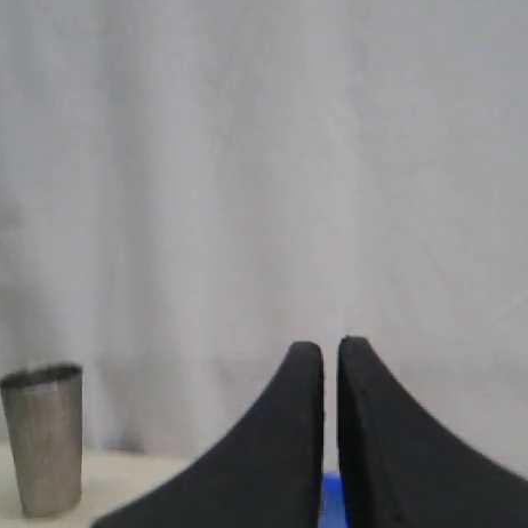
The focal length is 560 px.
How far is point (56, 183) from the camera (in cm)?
79.9
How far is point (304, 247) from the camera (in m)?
0.71
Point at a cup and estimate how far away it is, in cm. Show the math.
Location: (46, 454)
Edge pixels: (38, 368), (64, 512)
Apparent span = √((64 − 38)² + (512 − 368)²) = 146 px
True span ≈ 17.4 cm
Distance from the camera = focal length × true span ÷ apparent span = 560 × 17.4 ÷ 146 = 66.7 cm
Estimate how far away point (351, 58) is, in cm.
66.1
